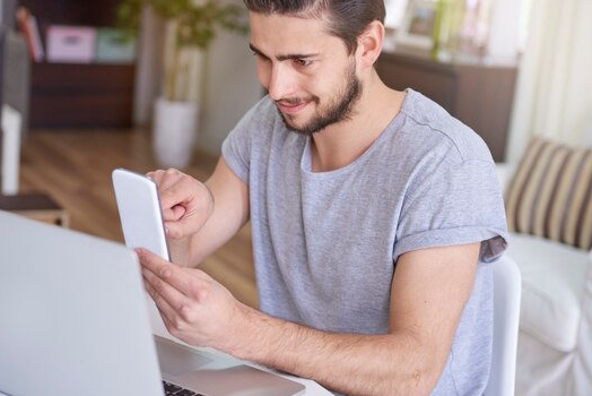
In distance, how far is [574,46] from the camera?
350cm

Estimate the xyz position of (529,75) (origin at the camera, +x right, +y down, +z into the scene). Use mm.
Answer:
(835, -439, 3617)

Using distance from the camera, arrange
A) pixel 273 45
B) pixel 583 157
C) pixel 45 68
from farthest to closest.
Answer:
pixel 45 68 > pixel 583 157 > pixel 273 45

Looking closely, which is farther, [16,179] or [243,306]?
[16,179]

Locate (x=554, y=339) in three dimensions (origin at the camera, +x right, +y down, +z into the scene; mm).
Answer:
(657, 361, 2584)

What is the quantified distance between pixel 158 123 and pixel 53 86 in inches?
35.4

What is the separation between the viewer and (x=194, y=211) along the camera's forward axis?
1.60m

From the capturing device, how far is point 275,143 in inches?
64.5

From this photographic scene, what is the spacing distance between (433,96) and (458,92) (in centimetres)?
12

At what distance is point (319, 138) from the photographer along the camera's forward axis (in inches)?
61.3

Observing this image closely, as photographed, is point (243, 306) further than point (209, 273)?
No

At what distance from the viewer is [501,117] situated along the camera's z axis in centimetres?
368

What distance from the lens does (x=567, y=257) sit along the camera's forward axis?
285cm

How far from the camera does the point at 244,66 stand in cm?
551

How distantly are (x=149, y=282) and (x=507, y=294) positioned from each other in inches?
21.8

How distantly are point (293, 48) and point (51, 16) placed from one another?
15.9 feet

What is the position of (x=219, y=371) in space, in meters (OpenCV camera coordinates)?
(-0.10, 0.22, 1.26)

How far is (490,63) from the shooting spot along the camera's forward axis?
11.9ft

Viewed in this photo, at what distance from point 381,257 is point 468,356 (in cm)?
19

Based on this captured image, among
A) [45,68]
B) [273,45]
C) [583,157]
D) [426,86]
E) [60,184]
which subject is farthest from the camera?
[45,68]

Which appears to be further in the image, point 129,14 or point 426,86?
point 129,14

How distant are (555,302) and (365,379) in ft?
4.69

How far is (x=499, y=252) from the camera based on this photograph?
4.56 ft
